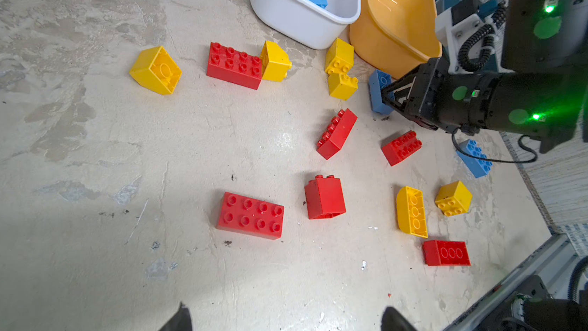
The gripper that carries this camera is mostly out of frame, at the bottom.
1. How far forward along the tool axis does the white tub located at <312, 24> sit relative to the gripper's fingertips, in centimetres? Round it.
32 centimetres
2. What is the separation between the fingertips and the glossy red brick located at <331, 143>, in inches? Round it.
9 inches
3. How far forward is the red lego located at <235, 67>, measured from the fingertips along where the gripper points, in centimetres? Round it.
25 centimetres
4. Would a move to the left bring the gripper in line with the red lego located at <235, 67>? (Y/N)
Y
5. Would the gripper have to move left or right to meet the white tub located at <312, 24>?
right
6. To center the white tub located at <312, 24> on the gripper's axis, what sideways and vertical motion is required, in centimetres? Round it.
right: 4 centimetres / up: 12 centimetres
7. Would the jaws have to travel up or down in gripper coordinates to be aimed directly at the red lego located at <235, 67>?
up
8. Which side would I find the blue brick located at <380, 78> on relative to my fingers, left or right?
right
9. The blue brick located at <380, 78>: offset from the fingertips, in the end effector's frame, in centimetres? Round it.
right: 16 centimetres / up: 6 centimetres / forward: 35 centimetres
